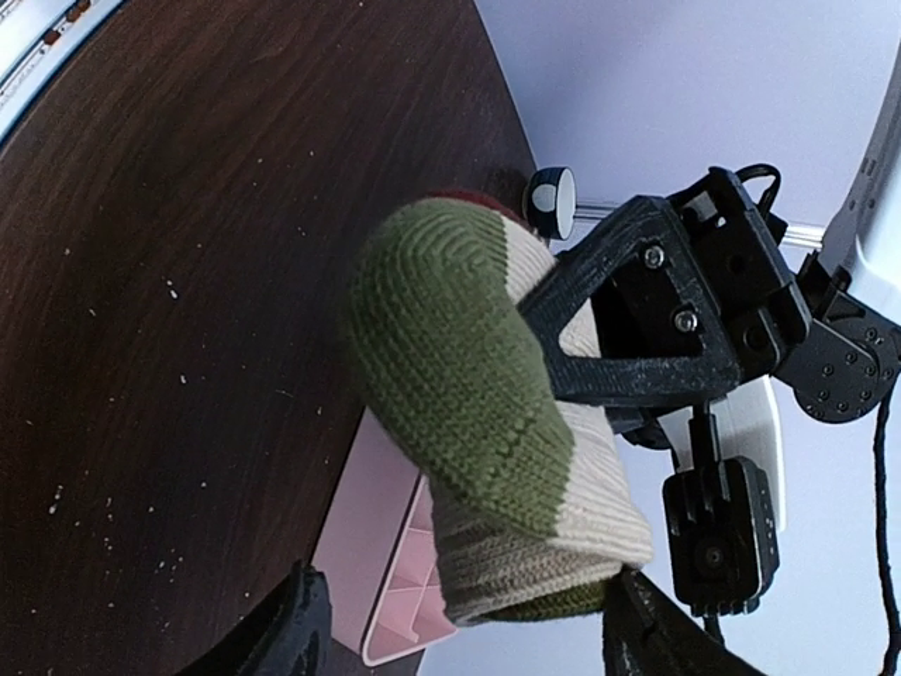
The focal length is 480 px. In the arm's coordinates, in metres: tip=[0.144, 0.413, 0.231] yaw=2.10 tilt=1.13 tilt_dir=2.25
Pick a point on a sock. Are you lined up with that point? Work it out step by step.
Sock: pixel (539, 521)
Going straight down, the gripper lands at: (73, 399)
Error right in the picture ≈ -0.011 m (measured parallel to the ground, though from here the point appears right of the landing spot)
Error up in the picture ≈ 0.032 m (measured parallel to the ground, though from here the point appears below the landing spot)
Picture right, in the arm's axes = (cos(yaw), sin(yaw)) = (cos(2.10), sin(2.10)) = (-0.505, 0.863)
Picture up, in the arm's axes = (-sin(yaw), cos(yaw)) = (-0.863, -0.505)
Move = error right × picture right + error up × picture up = -0.011 × (-0.505, 0.863) + 0.032 × (-0.863, -0.505) = (-0.022, -0.026) m
New position = tip + move = (0.144, 0.413) + (-0.022, -0.026) = (0.122, 0.387) m
Distance to move = √((-0.022)² + (-0.026)²) = 0.034 m
Lined up (within 0.02 m)? 0.034 ≥ 0.02, so no
